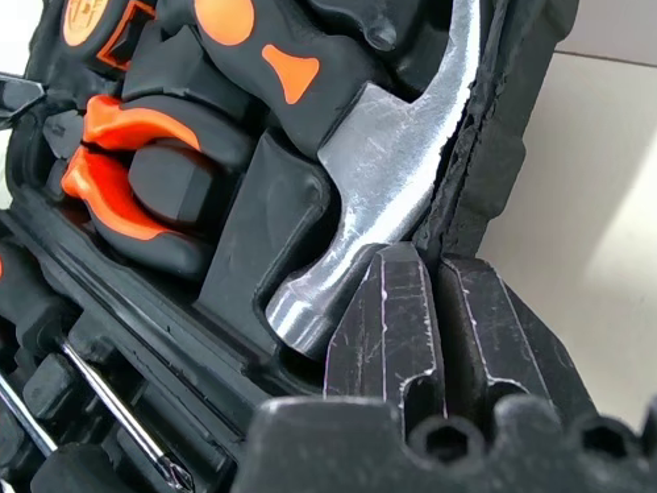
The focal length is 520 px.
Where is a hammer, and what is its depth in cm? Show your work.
Location: (371, 187)
Edge pixels: (275, 331), (480, 11)
Size in pixels = sqrt((480 - 275)**2 + (331 - 11)**2) = 380 px
Real size ~ 8.3 cm
Depth = focal length * real size / size in pixels = 520 * 8.3 / 380 = 11.4 cm
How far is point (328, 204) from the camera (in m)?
0.128
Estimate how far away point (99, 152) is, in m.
0.193
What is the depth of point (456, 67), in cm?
10.2
